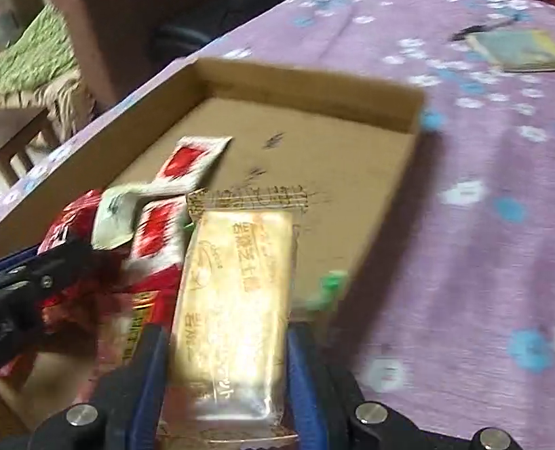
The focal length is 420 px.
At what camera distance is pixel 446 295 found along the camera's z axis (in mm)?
196

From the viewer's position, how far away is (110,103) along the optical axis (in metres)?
1.322

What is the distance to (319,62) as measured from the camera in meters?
0.385

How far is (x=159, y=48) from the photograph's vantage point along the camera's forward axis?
1.282 m

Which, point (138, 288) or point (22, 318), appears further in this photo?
point (138, 288)

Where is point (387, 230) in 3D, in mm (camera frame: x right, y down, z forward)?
(63, 3, 231)

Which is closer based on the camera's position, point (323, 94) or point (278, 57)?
point (323, 94)

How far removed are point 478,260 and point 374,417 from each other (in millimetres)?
157

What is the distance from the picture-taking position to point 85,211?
185 millimetres

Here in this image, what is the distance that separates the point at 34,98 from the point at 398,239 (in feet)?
6.000

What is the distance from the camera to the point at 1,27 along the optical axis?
2366 millimetres

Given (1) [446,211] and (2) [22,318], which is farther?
(1) [446,211]

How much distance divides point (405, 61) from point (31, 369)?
1.299 ft

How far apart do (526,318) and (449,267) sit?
5.1 cm

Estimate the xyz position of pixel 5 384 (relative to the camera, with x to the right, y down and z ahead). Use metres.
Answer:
(-0.150, 0.091, 0.185)

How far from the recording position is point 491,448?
0.067 metres

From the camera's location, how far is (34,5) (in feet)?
8.340

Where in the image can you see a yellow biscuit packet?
(237, 312)
